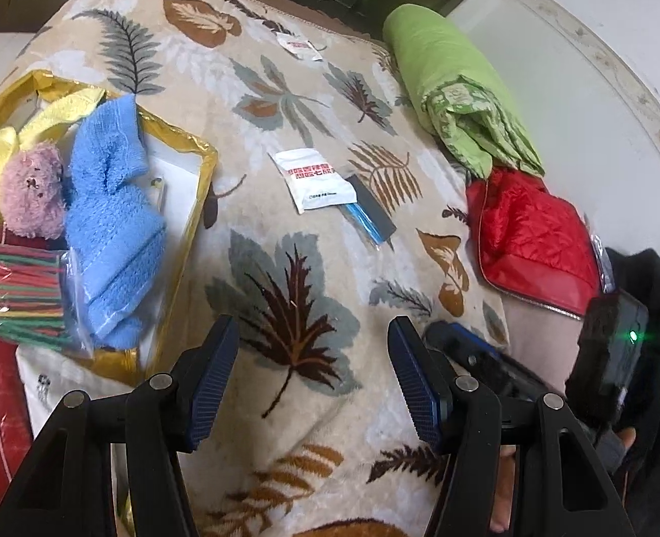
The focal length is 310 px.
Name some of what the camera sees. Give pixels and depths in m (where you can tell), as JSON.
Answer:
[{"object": "bed", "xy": [239, 168], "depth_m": 0.270}, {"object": "small pink bear", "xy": [31, 191]}, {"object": "blue towel", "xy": [112, 224], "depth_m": 0.122}, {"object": "white packet", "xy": [316, 178], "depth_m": 0.301}, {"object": "gold-edged bag", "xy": [201, 178], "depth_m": 0.204}]

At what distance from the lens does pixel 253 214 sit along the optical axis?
10.46 inches

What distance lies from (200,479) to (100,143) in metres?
0.220

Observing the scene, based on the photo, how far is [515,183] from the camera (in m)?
0.472

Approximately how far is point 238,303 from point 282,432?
106mm

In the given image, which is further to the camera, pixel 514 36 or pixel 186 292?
pixel 514 36

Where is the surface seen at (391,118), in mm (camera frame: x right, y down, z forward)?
(109, -257, 494)

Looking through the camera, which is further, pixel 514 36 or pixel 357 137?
pixel 514 36

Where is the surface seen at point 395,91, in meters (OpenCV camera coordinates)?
(0.132, -0.340, 0.533)

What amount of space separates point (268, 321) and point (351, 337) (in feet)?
0.275

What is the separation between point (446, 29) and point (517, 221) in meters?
0.438

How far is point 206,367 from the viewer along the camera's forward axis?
84 mm

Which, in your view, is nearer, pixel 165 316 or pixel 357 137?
pixel 165 316

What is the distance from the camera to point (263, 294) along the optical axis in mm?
246

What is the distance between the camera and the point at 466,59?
1.376 feet

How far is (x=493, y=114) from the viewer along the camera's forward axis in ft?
1.431

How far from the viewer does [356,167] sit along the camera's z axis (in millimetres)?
378

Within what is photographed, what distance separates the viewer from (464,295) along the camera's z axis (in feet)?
1.439
